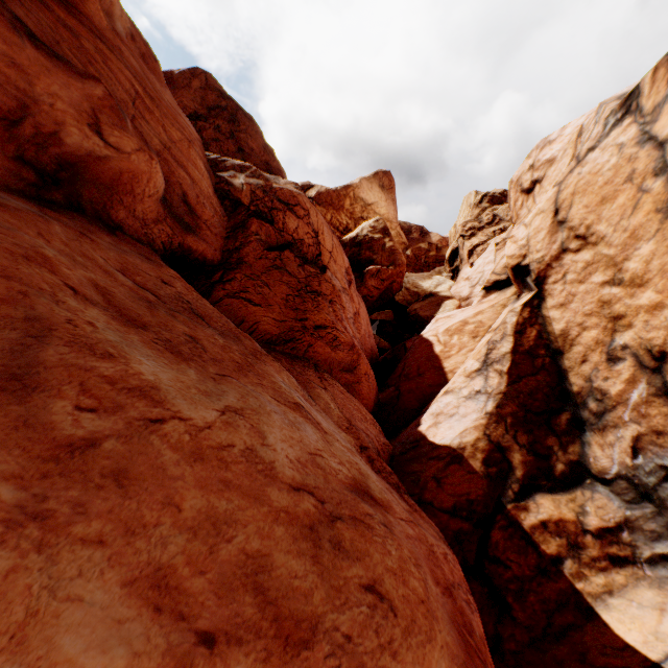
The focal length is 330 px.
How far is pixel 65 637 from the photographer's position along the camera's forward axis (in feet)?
9.20

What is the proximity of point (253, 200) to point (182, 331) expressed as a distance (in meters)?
14.4

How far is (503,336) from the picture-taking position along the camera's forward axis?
13602 millimetres

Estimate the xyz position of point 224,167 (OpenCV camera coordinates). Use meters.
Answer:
(-6.77, -10.33, 20.72)

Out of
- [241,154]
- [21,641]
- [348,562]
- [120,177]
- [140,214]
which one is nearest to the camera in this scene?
[21,641]

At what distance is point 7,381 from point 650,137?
635 inches

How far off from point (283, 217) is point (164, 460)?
18.2 m

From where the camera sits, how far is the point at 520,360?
1301cm

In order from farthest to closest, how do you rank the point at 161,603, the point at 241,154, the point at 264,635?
1. the point at 241,154
2. the point at 264,635
3. the point at 161,603

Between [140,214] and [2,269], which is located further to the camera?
[140,214]

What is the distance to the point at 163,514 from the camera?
12.6 ft

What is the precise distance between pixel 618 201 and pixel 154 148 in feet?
57.5

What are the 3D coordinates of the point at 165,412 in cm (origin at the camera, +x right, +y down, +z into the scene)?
(-239, 112, 474)

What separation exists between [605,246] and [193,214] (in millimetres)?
16091

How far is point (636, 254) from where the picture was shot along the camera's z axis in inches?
401

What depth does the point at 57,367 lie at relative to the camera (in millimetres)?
4340

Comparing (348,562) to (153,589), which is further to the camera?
(348,562)

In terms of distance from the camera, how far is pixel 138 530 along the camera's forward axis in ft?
11.8

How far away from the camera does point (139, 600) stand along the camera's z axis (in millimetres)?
3293

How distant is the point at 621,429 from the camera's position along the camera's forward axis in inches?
416

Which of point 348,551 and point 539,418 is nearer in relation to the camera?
point 348,551

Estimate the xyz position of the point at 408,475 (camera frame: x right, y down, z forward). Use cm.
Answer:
(260, 493, 1165)

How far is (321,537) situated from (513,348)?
37.0ft
